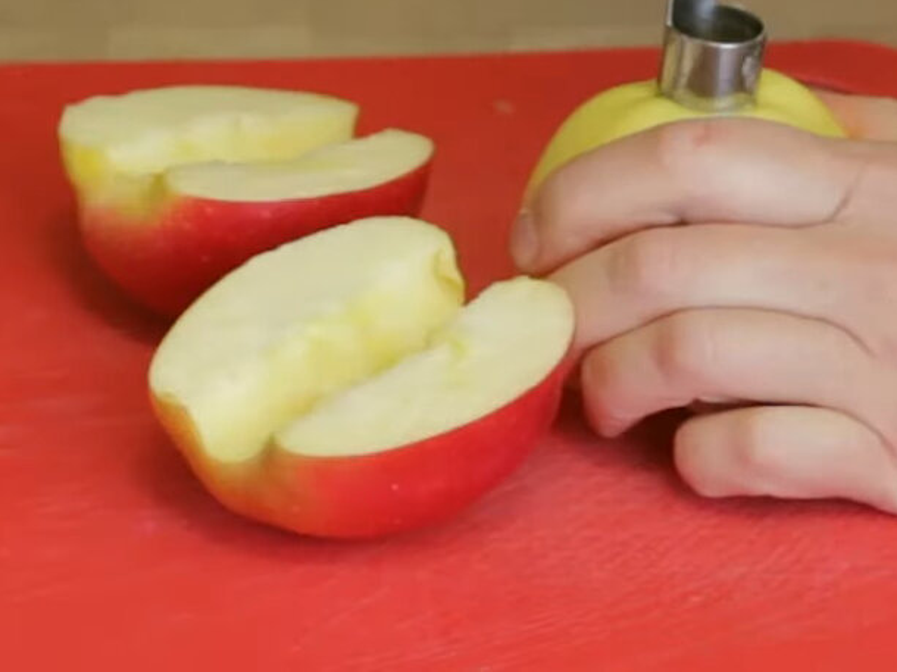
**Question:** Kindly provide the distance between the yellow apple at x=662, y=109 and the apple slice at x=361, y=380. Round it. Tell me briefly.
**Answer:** Roughly 9 centimeters.

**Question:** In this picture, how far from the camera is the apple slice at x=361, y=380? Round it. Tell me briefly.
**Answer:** 65 centimeters.

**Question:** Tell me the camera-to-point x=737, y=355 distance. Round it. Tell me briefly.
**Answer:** Its depth is about 65 centimeters.

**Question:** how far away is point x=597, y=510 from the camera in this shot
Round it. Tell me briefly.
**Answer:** Approximately 65 centimeters.

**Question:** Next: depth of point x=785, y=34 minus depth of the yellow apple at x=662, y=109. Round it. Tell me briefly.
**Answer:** The gap is 14 centimeters.

